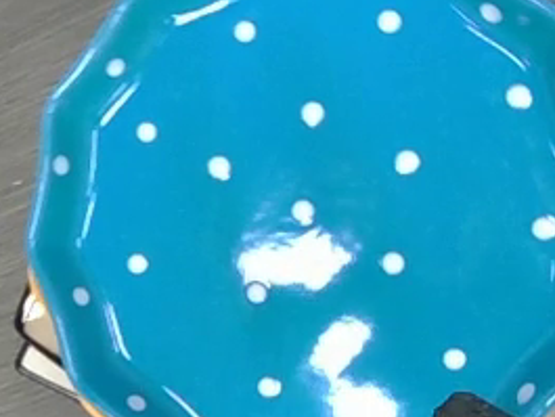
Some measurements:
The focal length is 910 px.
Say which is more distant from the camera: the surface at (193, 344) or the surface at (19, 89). the surface at (19, 89)
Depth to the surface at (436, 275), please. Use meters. around 0.306 metres
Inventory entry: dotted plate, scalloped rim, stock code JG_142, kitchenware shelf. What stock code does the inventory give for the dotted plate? The stock code given for the dotted plate is JG_142.
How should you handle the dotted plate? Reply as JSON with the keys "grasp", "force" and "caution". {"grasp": "pinch the rim", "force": "gentle but firm", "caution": "the glossy surface may be slippery, and something lies beneath the plate"}
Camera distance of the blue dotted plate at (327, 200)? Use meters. around 0.313 metres
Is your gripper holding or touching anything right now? Nothing is clearly held; a dark shape that may be your fingertip shows at the bottom edge over the blue plate, but contact can't be confirmed.
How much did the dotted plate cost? I can't tell the plate's price from a photo.
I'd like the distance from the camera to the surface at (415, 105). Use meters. around 0.308 metres
